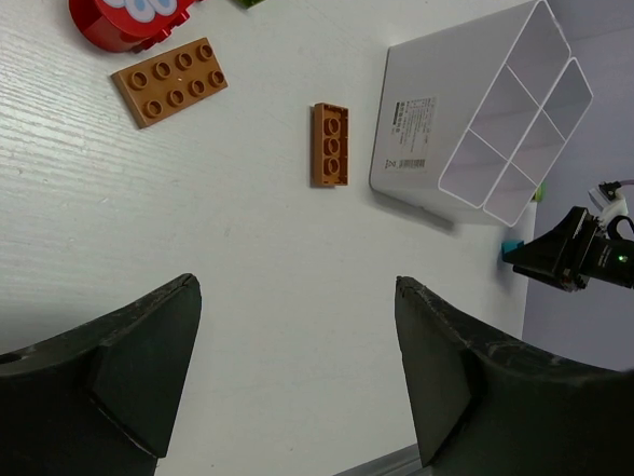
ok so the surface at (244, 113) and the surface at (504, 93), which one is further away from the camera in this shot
surface at (504, 93)
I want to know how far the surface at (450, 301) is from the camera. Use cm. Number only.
53.5
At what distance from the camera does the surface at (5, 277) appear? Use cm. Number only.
19.7
